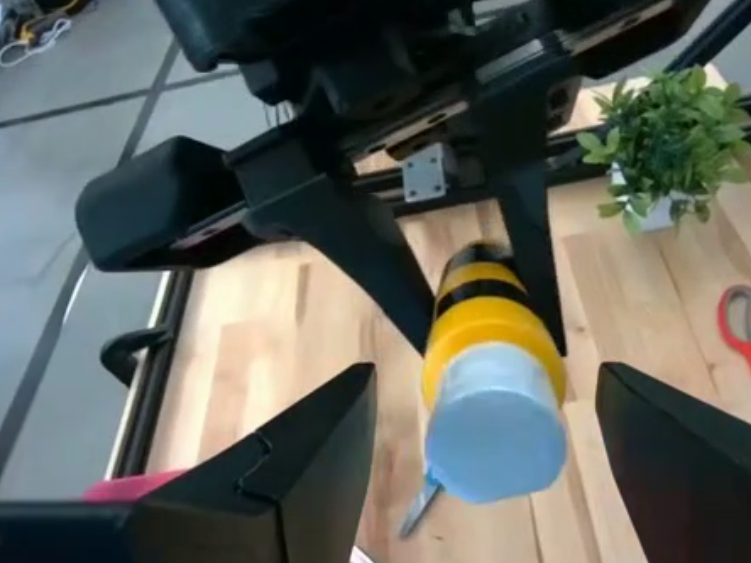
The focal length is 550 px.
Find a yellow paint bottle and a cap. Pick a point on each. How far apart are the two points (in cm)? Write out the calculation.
Yellow paint bottle: at (493, 364), depth ≈ 11.2 cm
Cap: at (496, 435), depth ≈ 10.5 cm
Offset across the image ≈ 1.3 cm
Depth offset = 11.2 - 10.5 = 0.7 cm
Distance = √(offset across the image² + depth offset²) = √(1.3² + 0.7²) = 1.5 cm
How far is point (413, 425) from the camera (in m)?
0.508
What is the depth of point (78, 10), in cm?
384.5
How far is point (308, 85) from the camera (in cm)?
14.4
